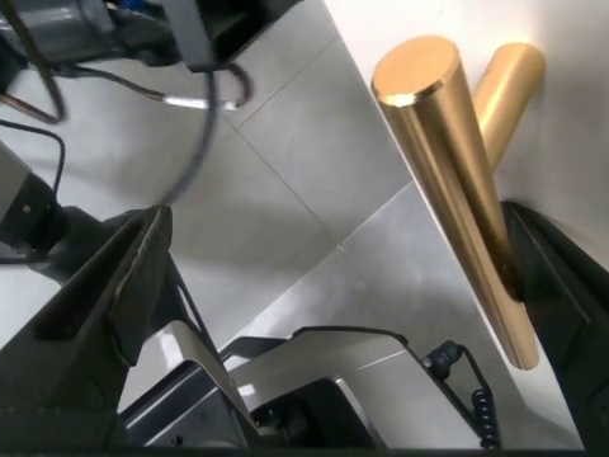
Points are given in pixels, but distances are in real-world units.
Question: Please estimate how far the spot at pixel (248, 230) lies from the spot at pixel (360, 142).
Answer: 25.4 centimetres or so.

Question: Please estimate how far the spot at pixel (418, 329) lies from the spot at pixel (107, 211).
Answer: 54.3 centimetres or so.

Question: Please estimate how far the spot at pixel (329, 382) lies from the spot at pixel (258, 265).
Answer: 26.8 centimetres or so.

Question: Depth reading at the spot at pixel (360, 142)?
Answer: 72.5 centimetres, roughly.

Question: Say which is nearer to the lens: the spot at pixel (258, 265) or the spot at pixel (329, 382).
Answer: I'd say the spot at pixel (329, 382).

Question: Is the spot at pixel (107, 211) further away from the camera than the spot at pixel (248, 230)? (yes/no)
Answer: No.

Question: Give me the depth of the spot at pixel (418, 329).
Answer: Estimated at 72.0 centimetres.

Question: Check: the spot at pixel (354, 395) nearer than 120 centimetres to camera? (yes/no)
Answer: Yes.

